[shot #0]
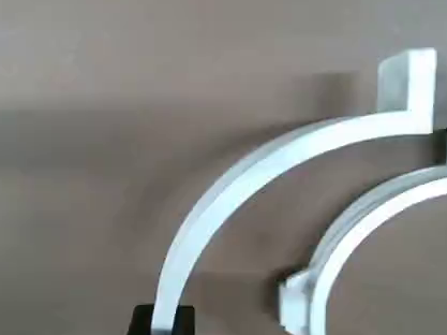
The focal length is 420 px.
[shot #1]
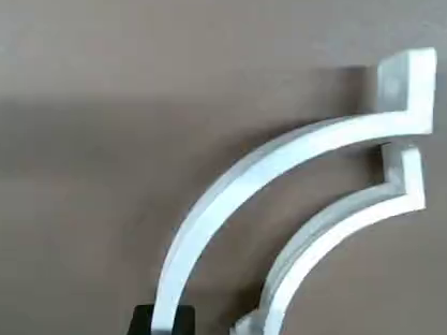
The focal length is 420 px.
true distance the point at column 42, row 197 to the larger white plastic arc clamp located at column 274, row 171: 4 in
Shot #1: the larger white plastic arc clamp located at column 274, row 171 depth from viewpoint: 5 in
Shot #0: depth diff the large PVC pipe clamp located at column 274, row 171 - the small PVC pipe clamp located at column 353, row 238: -1 in
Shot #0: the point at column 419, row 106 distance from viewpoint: 5 in
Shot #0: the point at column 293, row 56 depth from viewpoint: 7 in
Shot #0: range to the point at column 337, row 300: 7 in
